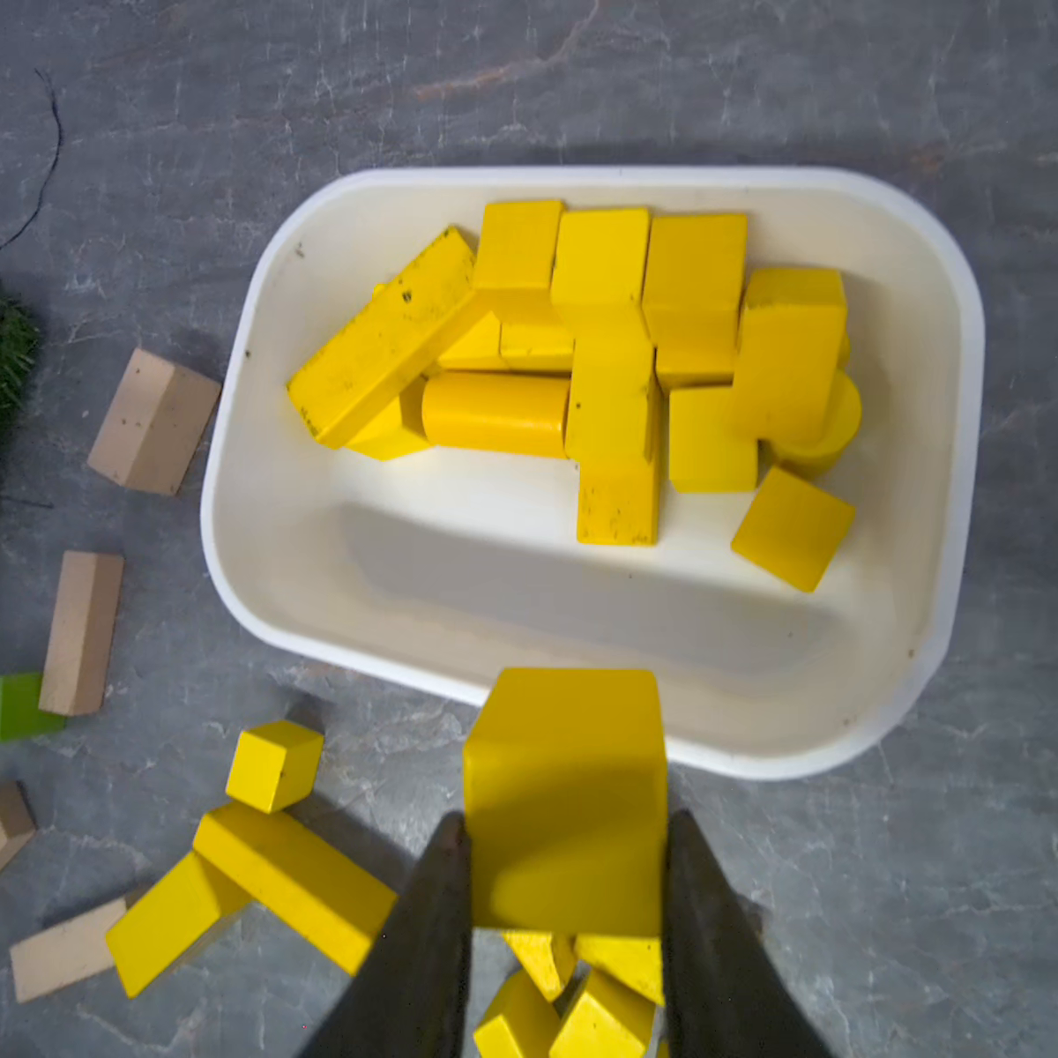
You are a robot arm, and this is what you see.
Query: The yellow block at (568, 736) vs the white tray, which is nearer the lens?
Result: yellow block
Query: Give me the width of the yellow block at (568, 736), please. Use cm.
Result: 3.0
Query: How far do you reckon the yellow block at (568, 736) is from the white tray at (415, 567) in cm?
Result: 18.2
